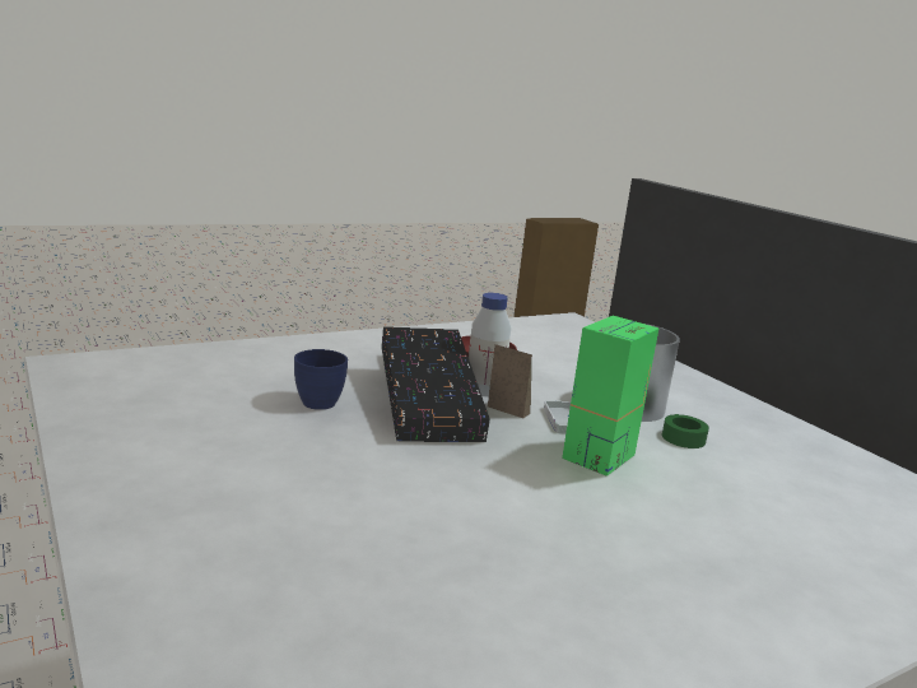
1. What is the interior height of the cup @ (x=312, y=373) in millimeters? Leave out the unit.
47
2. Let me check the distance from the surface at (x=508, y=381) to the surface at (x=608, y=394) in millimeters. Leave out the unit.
159
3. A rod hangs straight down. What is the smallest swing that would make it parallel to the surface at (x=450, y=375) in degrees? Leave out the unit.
81
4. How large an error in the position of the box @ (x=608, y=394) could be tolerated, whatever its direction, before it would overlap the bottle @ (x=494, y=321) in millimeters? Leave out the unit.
141
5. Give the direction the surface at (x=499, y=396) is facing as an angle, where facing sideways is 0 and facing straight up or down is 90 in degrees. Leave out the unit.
0
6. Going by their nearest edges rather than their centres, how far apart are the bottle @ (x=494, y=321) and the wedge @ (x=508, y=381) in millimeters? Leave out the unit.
16
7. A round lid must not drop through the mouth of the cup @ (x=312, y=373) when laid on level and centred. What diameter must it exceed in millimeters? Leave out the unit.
54
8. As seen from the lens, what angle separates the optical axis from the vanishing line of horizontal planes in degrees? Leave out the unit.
19
